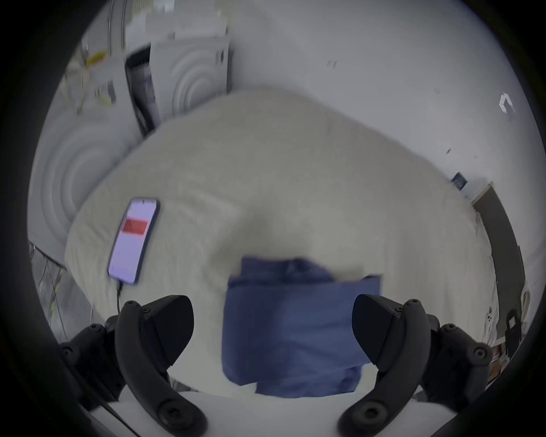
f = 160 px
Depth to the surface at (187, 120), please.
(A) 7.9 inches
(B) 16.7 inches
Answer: B
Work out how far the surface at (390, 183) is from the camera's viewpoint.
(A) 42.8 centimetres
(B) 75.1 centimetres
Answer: A
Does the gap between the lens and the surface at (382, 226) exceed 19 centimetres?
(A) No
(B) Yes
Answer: B
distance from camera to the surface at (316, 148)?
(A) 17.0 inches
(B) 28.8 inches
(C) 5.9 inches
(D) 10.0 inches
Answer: A
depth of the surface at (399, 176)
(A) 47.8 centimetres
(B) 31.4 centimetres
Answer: A
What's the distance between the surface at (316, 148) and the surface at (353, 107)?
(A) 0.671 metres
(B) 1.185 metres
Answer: A
